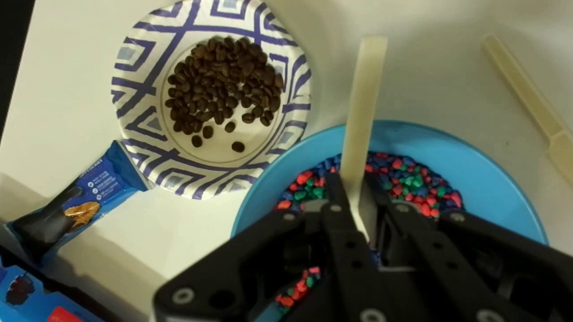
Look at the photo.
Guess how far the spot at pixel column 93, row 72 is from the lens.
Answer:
~0.286 meters
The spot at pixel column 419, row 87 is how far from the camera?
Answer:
~0.238 meters
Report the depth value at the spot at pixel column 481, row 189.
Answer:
~0.189 meters
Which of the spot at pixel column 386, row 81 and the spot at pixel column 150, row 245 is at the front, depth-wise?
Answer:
the spot at pixel column 386, row 81
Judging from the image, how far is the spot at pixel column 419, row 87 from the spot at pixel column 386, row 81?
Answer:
~0.024 meters
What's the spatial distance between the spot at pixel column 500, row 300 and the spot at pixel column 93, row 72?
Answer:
~0.323 meters
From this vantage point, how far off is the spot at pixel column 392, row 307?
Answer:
~0.073 meters
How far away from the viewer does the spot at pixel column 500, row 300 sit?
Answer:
~0.075 meters
